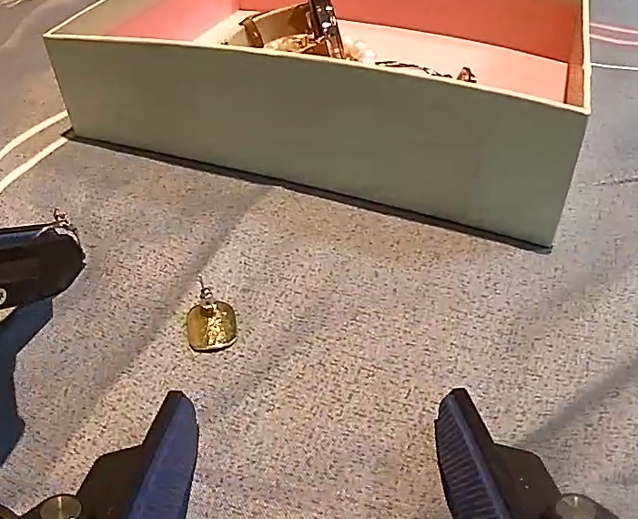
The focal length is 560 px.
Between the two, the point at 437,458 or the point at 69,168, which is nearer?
the point at 437,458

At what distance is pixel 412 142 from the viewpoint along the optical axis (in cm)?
16.0

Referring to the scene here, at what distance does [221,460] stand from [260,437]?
1.1 cm

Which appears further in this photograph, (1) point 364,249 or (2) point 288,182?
(2) point 288,182

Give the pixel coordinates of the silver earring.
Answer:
(59,215)

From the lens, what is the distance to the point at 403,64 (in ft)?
0.772

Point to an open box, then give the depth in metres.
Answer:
(315, 124), 0.170 metres

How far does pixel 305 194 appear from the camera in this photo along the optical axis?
18.6 cm

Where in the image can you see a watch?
[306, 24]

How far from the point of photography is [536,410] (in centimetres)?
12.1

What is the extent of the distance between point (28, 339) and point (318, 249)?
0.296 feet

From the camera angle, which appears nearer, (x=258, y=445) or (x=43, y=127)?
(x=258, y=445)

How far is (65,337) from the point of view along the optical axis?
0.148 metres

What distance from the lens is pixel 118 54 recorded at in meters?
0.181

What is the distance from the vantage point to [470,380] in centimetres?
13.1

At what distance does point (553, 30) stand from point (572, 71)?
0.054 meters

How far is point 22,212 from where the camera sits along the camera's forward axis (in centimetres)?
18.6

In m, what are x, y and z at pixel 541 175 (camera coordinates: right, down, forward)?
(0.063, -0.024, 0.149)

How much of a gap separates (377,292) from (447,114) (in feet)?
0.174

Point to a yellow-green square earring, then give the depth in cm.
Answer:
(210, 326), 14.6 cm

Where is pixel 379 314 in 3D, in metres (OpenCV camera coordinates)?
(0.016, 0.015, 0.148)
